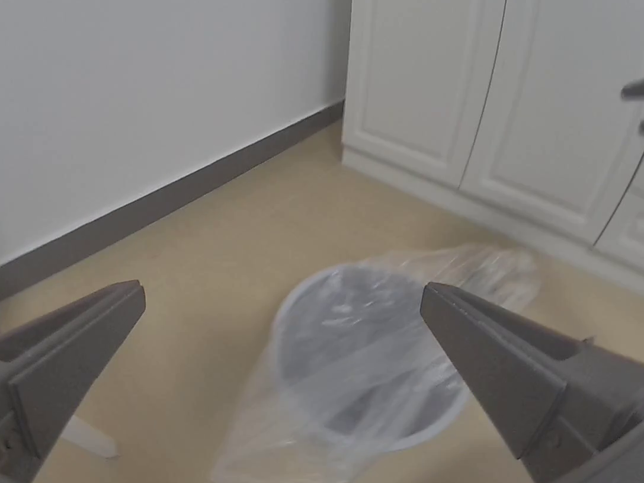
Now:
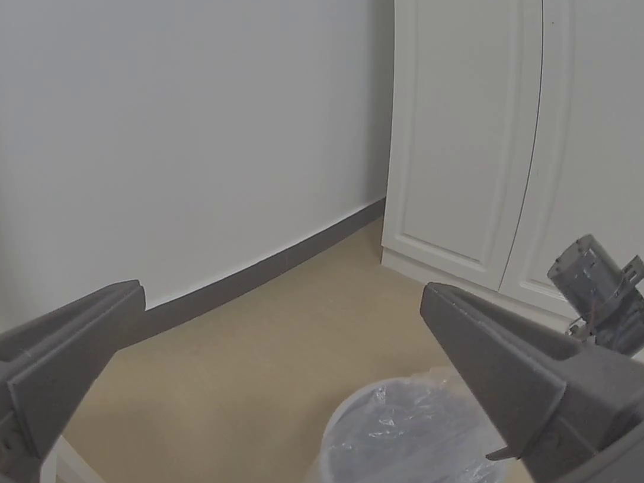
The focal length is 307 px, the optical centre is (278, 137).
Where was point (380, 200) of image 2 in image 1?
[339, 101]
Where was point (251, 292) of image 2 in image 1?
[209, 194]
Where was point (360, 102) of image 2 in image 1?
out of view
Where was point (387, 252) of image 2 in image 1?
[347, 149]
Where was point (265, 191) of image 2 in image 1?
[216, 85]
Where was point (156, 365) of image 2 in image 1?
[113, 273]
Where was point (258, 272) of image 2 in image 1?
[214, 172]
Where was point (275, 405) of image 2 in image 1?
[234, 303]
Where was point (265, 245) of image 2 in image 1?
[220, 143]
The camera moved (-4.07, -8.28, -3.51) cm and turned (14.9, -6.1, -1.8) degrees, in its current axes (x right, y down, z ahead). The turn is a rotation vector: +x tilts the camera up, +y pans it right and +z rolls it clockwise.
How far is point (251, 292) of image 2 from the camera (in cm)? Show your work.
Match in image 1: (209, 194)
Lens distortion: too large to triangulate
Estimated depth ≈ 88.6 cm
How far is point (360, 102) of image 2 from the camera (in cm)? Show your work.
Match in image 1: out of view, so can't triangulate
Estimated depth ≈ 111.0 cm
